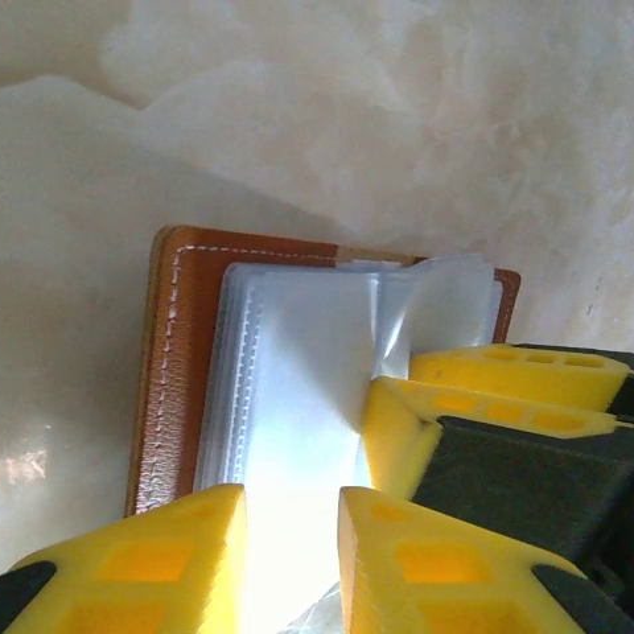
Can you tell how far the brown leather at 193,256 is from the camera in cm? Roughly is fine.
10 cm
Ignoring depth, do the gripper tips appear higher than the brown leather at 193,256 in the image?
no
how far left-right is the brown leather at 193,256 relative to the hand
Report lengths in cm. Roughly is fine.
2 cm left
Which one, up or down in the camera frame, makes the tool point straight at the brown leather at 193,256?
up
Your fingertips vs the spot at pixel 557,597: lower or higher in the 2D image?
higher
